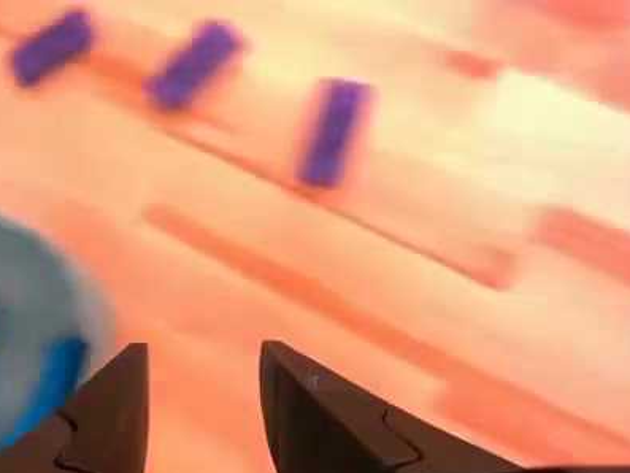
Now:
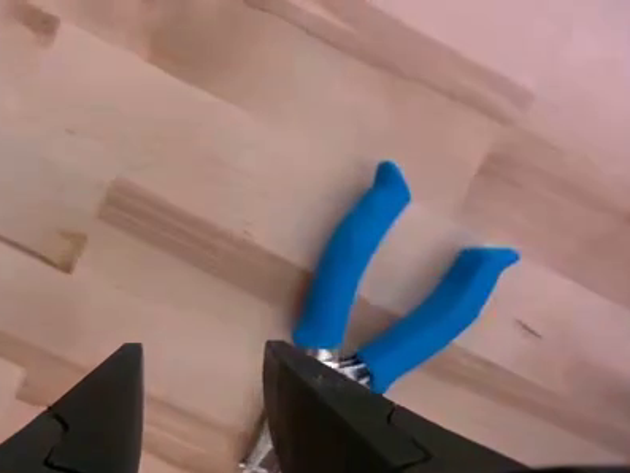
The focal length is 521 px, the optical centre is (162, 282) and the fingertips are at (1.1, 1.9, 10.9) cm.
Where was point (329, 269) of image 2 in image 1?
out of view
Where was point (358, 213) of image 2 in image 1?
out of view
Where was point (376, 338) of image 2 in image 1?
out of view
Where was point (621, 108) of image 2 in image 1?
out of view
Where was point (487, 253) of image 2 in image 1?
out of view
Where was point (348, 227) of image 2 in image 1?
out of view
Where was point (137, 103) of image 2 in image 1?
[577, 135]
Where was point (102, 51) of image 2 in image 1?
[543, 90]
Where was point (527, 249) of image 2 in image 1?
out of view
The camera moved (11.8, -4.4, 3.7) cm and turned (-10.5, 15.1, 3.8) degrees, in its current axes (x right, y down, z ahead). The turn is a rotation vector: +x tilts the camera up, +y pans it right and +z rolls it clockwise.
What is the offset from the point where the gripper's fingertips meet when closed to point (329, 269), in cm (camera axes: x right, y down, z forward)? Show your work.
Same point in image 1: out of view, so can't triangulate
Estimated depth ≈ 19.5 cm
Right of the camera = (x - centre x) × depth / focal length = (329 - 162) × 19.5 / 521 = 6.3 cm
Down from the camera = (y - centre y) × depth / focal length = (269 - 282) × 19.5 / 521 = -0.5 cm
Offset = (right, down, depth) - fingertips = (6.3, -0.5, 19.5) - (1.1, 1.9, 10.9) = (5.2, -2.4, 8.6) cm
Is that point where the fingertips would close? no
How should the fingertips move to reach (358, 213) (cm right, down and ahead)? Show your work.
Same point in image 1: out of view, so can't triangulate
Estimated depth ≈ 19.2 cm
Right of the camera = (x - centre x) × depth / focal length = (358 - 162) × 19.2 / 521 = 7.2 cm
Down from the camera = (y - centre y) × depth / focal length = (213 - 282) × 19.2 / 521 = -2.5 cm
Offset = (right, down, depth) - fingertips = (7.2, -2.5, 19.2) - (1.1, 1.9, 10.9) = (6.1, -4.4, 8.3) cm
Is that point where the fingertips would close? no
